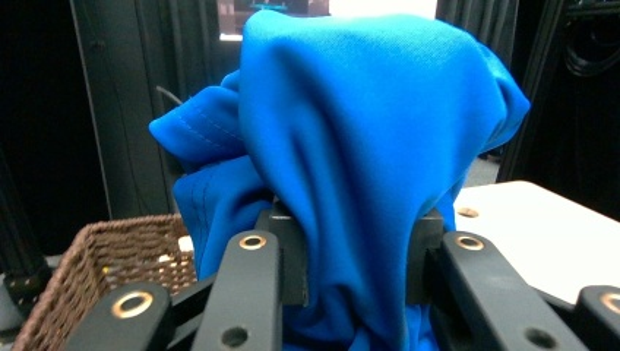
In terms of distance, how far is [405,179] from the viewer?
72mm

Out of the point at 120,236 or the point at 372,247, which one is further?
the point at 120,236

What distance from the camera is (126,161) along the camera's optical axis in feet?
4.261

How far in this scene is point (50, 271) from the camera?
3.815ft

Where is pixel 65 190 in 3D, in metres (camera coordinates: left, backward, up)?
(0.889, -1.140, -0.053)

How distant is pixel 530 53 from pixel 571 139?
422 millimetres

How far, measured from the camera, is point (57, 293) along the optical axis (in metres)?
0.250

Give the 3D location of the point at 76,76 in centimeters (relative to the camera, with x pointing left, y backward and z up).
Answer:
(75.4, -101.4, 32.1)

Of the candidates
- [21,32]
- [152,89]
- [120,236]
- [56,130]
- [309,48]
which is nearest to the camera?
[309,48]

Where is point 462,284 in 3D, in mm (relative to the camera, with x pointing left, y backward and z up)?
(-29, -61, -21)

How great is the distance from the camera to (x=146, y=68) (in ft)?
3.980

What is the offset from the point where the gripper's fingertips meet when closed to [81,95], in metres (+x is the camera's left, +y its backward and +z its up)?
(0.768, -0.927, 0.273)

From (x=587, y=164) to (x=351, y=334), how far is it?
1.725 m

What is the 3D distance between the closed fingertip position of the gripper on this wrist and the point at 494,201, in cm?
66.6

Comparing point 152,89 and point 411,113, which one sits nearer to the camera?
point 411,113

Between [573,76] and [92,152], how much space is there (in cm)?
193.5

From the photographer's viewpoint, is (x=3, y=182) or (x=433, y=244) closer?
(x=433, y=244)

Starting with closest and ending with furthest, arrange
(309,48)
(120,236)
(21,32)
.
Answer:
(309,48), (120,236), (21,32)

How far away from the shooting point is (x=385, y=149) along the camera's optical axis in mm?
71

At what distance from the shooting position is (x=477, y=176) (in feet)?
7.494

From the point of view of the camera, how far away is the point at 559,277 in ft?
1.480

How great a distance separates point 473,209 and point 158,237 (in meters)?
0.561

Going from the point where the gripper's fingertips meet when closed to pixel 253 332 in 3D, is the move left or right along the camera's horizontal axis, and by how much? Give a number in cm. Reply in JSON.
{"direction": "left", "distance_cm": 1.8}

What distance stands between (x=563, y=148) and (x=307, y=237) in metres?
1.777

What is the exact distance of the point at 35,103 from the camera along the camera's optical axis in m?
1.009

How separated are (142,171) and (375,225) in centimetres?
146.7

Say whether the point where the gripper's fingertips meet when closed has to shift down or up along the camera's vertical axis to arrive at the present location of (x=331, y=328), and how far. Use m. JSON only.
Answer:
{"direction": "down", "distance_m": 0.034}
